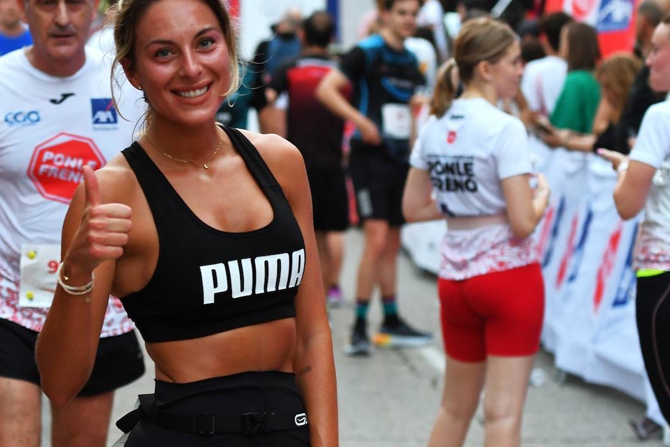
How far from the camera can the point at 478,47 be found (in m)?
8.34

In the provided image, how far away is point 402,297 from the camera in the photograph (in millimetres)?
17768

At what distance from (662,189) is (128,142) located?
6.62 feet

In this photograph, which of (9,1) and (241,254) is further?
(9,1)

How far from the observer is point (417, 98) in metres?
13.3

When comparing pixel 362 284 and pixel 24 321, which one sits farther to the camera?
pixel 362 284

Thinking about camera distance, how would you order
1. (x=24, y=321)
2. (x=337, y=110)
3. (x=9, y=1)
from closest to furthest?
(x=24, y=321) → (x=337, y=110) → (x=9, y=1)

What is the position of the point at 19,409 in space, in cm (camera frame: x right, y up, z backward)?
(-98, -58, -667)

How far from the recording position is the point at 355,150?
48.8 ft

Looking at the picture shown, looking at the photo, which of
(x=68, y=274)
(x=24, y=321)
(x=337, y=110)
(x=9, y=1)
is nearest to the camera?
(x=68, y=274)

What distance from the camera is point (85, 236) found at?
162 inches

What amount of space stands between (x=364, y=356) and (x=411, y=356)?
1.03 feet

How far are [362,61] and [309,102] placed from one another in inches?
63.0

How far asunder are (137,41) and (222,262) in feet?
1.72

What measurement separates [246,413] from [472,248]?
3695 millimetres

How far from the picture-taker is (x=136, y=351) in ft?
23.7

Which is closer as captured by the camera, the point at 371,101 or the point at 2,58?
the point at 2,58

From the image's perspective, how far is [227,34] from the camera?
4927 millimetres

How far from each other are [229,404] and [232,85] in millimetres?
753

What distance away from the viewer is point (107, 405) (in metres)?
7.06

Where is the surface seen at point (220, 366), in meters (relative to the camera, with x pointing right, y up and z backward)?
(-0.25, -0.31, -4.67)

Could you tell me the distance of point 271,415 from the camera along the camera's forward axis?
4.74 m

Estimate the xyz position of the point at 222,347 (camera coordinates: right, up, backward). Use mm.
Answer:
(-244, -270, -4674)
